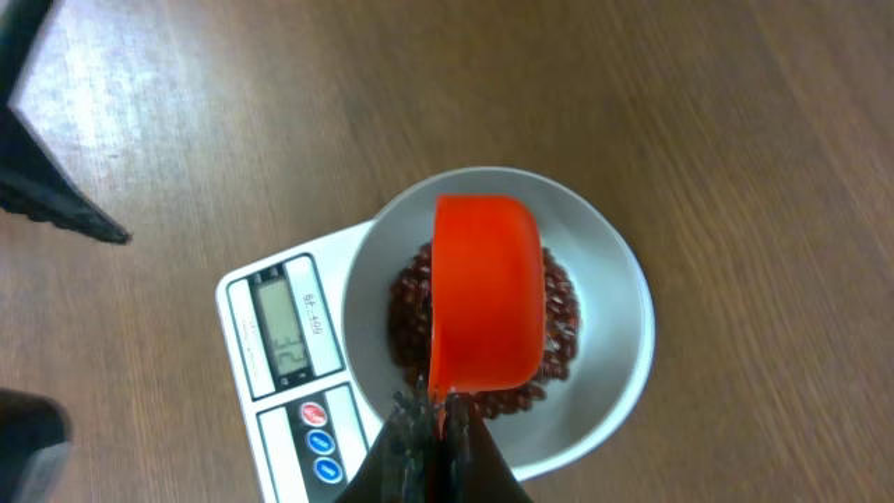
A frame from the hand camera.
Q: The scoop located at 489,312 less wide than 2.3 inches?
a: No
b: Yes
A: b: Yes
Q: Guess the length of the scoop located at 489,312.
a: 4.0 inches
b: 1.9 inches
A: b: 1.9 inches
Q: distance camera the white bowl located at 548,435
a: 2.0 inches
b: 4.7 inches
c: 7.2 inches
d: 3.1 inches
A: c: 7.2 inches
